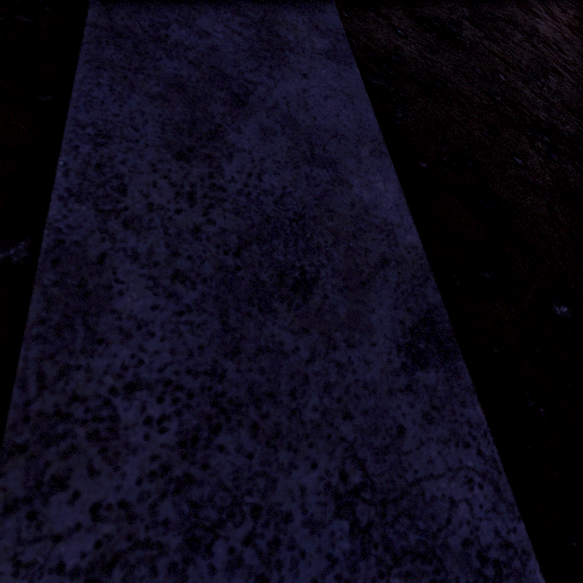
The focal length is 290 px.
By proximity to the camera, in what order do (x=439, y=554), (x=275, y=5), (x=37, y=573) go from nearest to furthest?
(x=37, y=573) < (x=439, y=554) < (x=275, y=5)

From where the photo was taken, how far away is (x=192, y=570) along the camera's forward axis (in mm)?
280

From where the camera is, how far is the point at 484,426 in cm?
45

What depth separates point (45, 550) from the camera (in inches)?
10.0

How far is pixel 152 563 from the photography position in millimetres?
273

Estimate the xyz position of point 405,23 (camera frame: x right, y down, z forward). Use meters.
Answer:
(0.45, -1.06, 1.15)

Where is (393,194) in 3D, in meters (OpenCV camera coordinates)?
(0.21, -0.20, 0.61)

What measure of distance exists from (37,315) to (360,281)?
0.43 meters

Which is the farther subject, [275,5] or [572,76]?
[572,76]

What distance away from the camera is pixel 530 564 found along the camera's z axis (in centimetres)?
39

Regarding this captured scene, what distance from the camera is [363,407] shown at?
401mm

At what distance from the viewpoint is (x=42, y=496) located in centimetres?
27

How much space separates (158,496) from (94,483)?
0.06 m

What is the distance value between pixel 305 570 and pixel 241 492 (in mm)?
103

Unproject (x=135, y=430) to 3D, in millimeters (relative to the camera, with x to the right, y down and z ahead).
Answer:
(-166, 148, 310)

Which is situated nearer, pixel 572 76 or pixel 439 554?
pixel 439 554

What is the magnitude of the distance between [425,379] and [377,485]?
0.17m

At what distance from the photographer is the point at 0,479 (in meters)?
0.26

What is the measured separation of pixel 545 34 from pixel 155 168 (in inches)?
96.1

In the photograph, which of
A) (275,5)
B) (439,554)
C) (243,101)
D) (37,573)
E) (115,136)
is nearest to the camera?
(37,573)

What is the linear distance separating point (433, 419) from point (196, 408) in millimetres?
335

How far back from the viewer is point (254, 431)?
13.6 inches

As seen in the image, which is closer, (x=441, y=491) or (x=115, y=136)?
(x=441, y=491)
